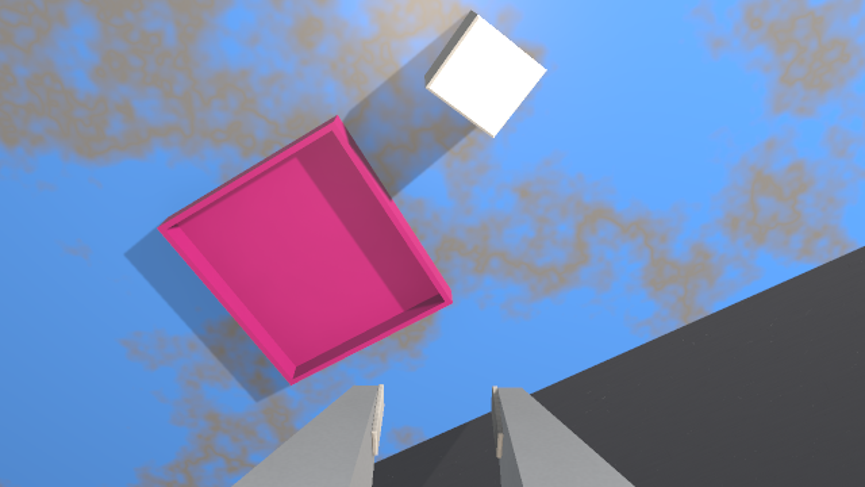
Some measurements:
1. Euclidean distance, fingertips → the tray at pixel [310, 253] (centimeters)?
24.0
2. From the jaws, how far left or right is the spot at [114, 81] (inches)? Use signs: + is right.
-7.1
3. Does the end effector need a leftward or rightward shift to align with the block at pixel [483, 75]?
right
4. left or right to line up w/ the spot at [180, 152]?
left
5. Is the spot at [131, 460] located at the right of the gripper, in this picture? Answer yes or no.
no
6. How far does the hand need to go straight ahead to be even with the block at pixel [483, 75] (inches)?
7.1
